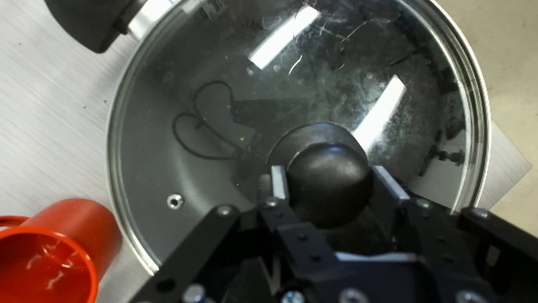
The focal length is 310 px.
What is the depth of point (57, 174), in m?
0.305
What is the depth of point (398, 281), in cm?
8.8
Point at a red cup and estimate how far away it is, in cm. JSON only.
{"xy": [60, 235], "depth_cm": 23.3}
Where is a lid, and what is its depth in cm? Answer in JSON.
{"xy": [251, 70], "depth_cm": 19.6}
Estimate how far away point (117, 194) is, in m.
0.198
